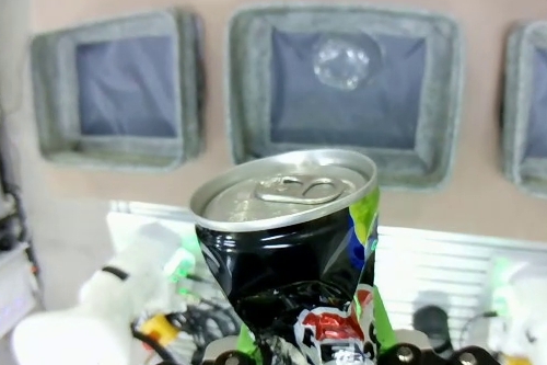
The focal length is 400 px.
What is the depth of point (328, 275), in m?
0.12
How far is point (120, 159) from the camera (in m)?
0.57
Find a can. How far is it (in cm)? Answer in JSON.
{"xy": [287, 223], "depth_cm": 11.0}
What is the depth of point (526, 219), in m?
0.55
